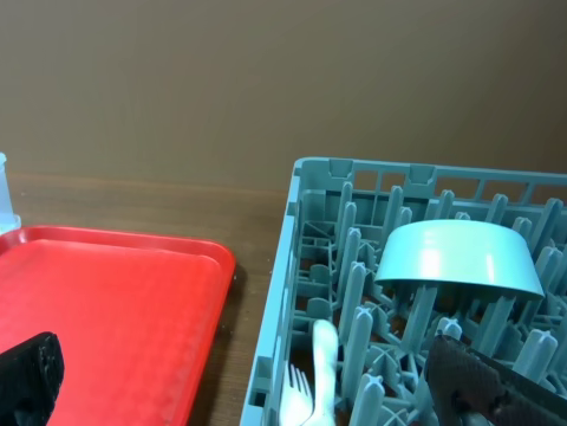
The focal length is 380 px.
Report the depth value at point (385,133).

Approximately 22.7 inches

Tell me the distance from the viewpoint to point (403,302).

Approximately 14.2 inches

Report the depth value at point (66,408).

Approximately 10.3 inches

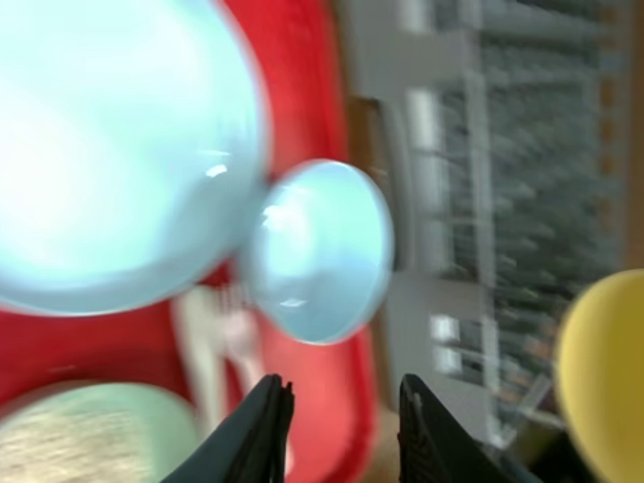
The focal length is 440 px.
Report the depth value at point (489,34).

Approximately 17.7 inches

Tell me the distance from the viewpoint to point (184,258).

Approximately 10.0 inches

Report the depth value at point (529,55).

Approximately 20.1 inches

